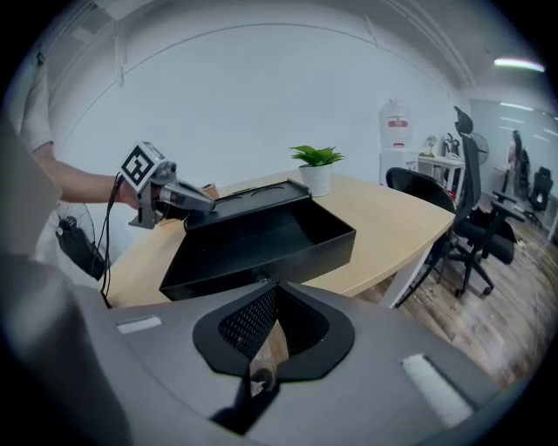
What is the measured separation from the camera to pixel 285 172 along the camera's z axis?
954 mm

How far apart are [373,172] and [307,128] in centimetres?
86.0

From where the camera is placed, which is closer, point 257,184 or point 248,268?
point 248,268

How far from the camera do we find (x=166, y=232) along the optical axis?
395 millimetres

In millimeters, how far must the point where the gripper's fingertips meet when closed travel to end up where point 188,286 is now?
94

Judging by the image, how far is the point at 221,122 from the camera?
2.566 feet

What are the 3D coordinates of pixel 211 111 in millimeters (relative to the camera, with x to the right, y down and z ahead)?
(-500, -782, 728)

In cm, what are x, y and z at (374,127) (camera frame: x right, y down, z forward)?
(94.5, -91.9, 99.5)

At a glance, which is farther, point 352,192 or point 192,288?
point 352,192

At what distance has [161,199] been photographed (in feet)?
0.634

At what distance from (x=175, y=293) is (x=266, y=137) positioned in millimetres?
1057

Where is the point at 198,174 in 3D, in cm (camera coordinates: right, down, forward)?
(-64.0, -34.4, 89.9)

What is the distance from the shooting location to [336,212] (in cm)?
29.6

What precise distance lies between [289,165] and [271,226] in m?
0.912

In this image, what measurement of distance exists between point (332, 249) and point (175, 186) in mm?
277

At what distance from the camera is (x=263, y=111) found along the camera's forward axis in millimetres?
812

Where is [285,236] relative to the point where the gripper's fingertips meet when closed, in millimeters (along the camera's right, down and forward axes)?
(16, -20, 135)

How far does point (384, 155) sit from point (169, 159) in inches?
77.33

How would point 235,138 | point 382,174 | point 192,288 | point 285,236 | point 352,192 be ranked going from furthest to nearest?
point 382,174 → point 235,138 → point 352,192 → point 285,236 → point 192,288

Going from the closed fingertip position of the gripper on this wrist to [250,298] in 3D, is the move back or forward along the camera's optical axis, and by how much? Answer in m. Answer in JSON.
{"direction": "back", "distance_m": 0.029}

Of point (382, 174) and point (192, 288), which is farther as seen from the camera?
point (382, 174)

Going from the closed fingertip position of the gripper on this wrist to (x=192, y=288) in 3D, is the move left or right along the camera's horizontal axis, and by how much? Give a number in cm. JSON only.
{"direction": "left", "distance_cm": 9.0}

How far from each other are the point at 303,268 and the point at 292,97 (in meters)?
1.195

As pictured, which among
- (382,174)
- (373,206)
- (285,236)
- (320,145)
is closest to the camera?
(285,236)

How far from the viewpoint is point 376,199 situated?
1.029ft

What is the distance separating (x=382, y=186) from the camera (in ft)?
1.284

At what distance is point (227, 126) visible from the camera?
806mm
